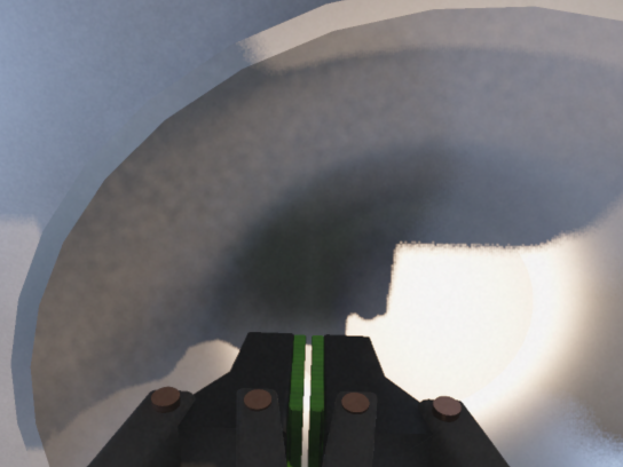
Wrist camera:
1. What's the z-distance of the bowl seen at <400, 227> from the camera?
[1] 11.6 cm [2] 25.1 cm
1
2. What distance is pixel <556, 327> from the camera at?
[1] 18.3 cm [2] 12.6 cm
2
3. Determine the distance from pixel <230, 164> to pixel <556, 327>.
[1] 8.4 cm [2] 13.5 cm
1
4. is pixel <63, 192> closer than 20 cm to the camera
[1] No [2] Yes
2
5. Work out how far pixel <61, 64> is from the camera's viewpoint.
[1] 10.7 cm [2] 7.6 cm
1
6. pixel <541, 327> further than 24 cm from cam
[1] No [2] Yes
1
